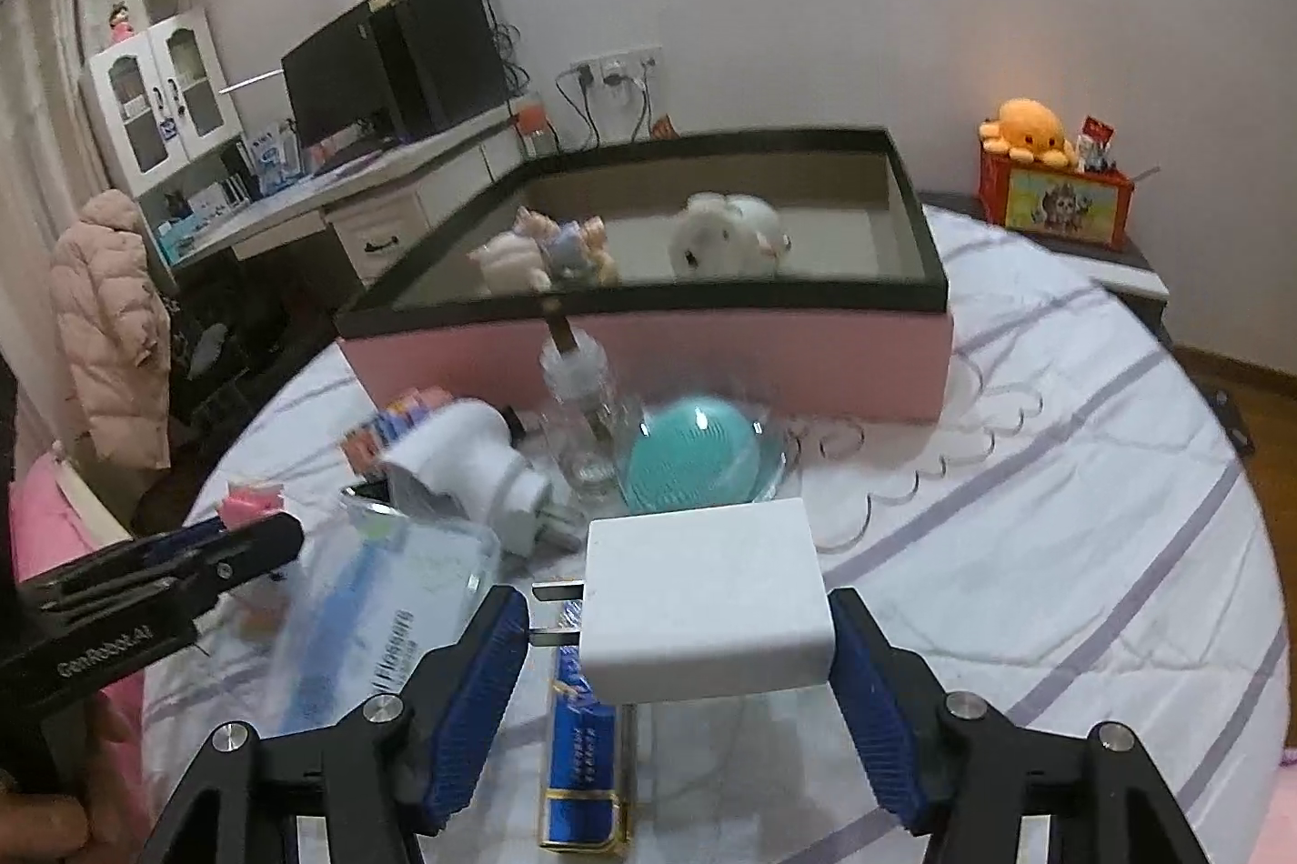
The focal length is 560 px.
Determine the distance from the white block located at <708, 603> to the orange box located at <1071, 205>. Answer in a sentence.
As the crow flies, the white block located at <708, 603> to the orange box located at <1071, 205> is 119.5cm.
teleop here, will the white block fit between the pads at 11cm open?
Yes.
